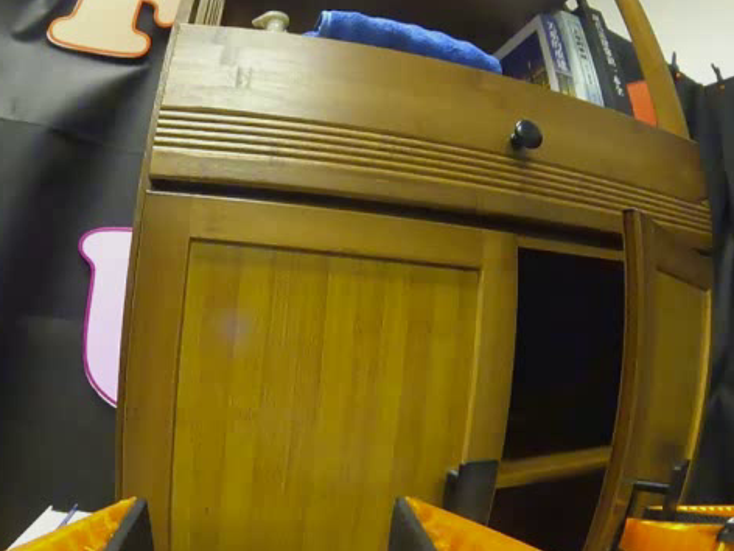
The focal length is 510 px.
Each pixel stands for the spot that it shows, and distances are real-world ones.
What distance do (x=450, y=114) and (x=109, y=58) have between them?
1.804 ft

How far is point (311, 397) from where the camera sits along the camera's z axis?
0.998ft

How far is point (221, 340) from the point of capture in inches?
11.38

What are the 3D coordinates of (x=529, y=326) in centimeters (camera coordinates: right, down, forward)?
(12.6, 4.3, 36.8)

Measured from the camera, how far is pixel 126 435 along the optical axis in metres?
0.258

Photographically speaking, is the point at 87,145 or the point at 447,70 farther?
the point at 87,145

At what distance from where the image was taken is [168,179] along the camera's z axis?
28.9 centimetres

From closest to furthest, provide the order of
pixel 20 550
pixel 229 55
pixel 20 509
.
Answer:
pixel 20 550 → pixel 229 55 → pixel 20 509

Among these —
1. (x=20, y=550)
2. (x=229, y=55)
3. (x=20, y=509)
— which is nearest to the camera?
(x=20, y=550)

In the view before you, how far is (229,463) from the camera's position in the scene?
282 millimetres

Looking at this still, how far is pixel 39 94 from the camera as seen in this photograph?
0.524 metres

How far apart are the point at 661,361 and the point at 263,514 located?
1.015 ft

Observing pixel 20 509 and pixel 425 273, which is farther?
pixel 20 509

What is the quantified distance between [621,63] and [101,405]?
89.4 centimetres

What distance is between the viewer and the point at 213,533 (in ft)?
0.896

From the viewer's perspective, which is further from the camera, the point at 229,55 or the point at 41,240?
the point at 41,240

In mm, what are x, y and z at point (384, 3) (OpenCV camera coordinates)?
(52, -512, 721)

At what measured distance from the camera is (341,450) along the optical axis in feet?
1.006

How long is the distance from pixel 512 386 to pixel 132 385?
0.879ft

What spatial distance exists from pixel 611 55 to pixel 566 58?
0.231 ft

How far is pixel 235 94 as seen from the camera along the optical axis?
31.0cm

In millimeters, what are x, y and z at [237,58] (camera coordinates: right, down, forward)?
(-87, -178, 317)
